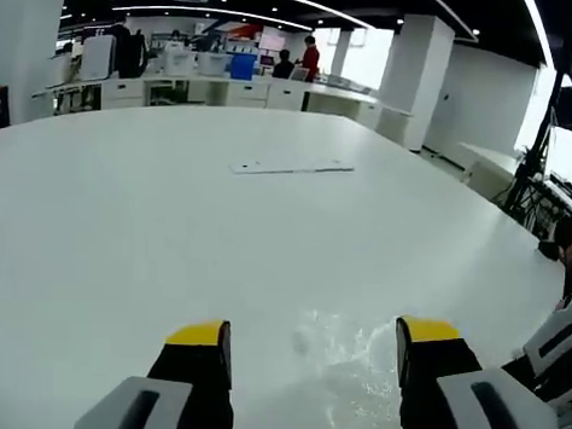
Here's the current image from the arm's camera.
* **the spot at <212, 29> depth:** 510.3 centimeters
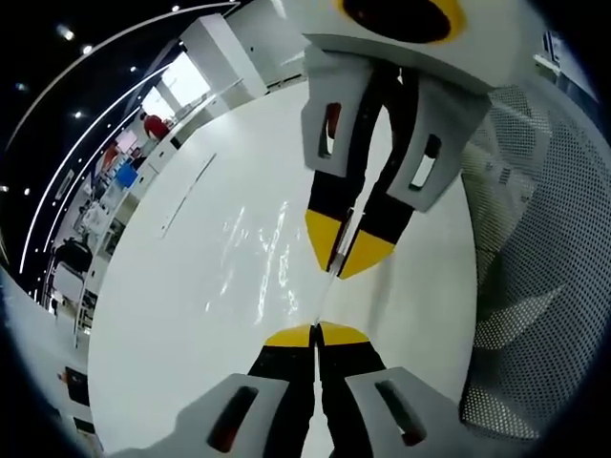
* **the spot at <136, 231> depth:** 54.9 centimeters
